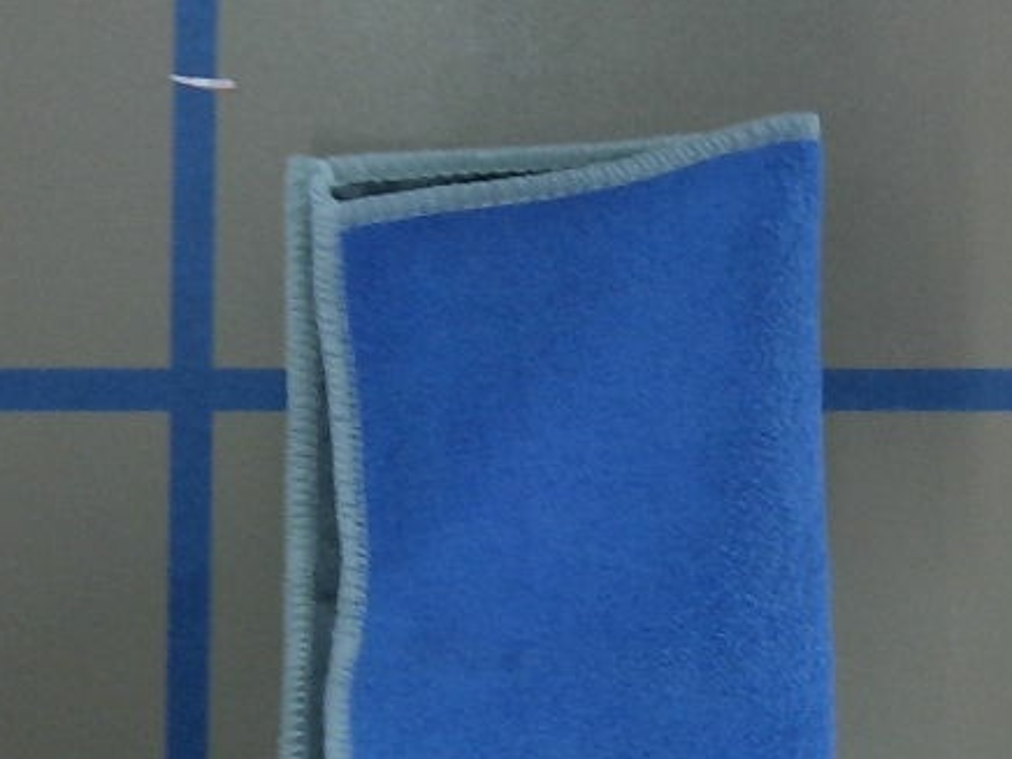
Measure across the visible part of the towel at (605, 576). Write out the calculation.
Real size ≈ 12.3 cm
Edge pixels: (286, 576), (827, 576)
Apparent size = 827 - 286 = 541 px
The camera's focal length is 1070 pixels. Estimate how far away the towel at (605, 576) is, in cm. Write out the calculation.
Distance from the camera = focal length · real size / apparent size = 1070 · 12.3 / 541 = 24.3 cm
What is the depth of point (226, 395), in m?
0.253
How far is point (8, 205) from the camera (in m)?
0.252
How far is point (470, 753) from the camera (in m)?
0.239
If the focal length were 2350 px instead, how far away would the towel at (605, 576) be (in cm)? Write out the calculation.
Distance from the camera = focal length · real size / apparent size = 2350 · 12.3 / 541 = 53.4 cm
